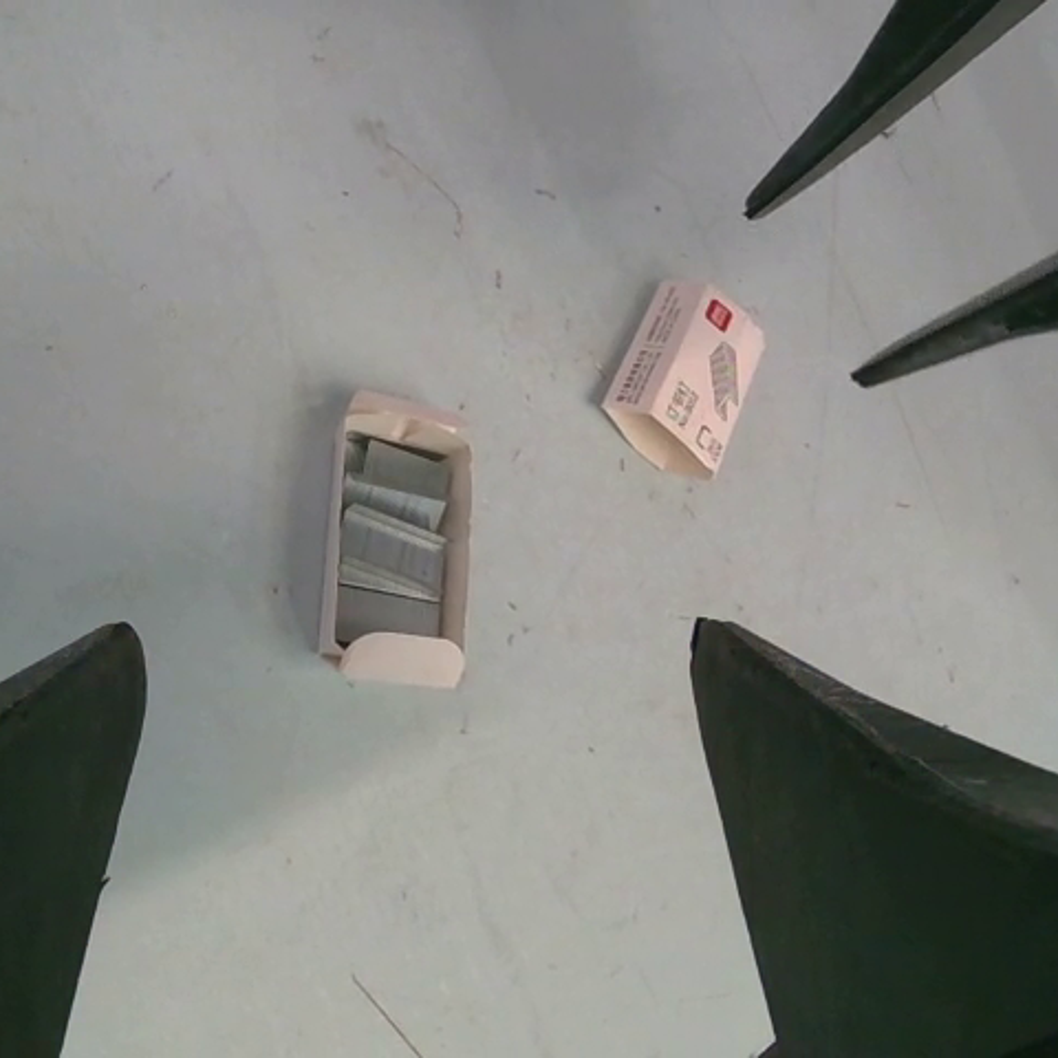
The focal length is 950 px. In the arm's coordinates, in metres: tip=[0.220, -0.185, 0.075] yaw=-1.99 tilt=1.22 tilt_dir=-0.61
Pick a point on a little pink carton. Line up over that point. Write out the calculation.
Little pink carton: at (684, 375)
Spot straight below the gripper: (274, 693)
Offset right in the picture ≈ 0.111 m
Offset up in the picture ≈ 0.092 m
Picture right, in the arm's axes = (cos(yaw), sin(yaw)) = (cos(-1.99), sin(-1.99)) = (-0.407, -0.913)
Picture up, in the arm's axes = (-sin(yaw), cos(yaw)) = (0.913, -0.407)
Move = offset right × picture right + offset up × picture up = 0.111 × (-0.407, -0.913) + 0.092 × (0.913, -0.407) = (0.039, -0.139) m
Target = tip + move = (0.220, -0.185) + (0.039, -0.139) = (0.259, -0.324) m
Length of the move = √(0.039² + (-0.139)²) = 0.144 m
Lined up already (within 0.02 m)? 0.144 ≥ 0.02, so no
